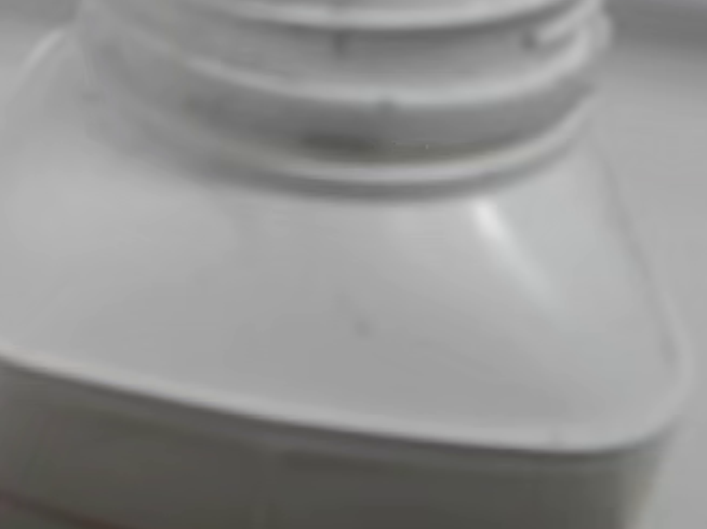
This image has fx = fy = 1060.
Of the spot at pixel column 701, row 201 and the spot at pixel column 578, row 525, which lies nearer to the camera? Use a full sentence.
Between the spot at pixel column 701, row 201 and the spot at pixel column 578, row 525, the lens is nearest to the spot at pixel column 578, row 525.
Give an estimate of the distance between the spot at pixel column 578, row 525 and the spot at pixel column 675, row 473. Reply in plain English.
Straight-line distance, the spot at pixel column 578, row 525 to the spot at pixel column 675, row 473: 12.2 cm.
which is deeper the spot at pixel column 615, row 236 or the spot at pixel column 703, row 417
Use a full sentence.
When the spot at pixel column 615, row 236 and the spot at pixel column 703, row 417 are compared by camera distance, the farther is the spot at pixel column 615, row 236.
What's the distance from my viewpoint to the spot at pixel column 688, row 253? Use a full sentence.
From the viewpoint of this photo, the spot at pixel column 688, row 253 is 27.7 cm away.
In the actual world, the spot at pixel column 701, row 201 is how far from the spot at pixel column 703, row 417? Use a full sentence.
Between the spot at pixel column 701, row 201 and the spot at pixel column 703, row 417, the distance is 8.8 cm.
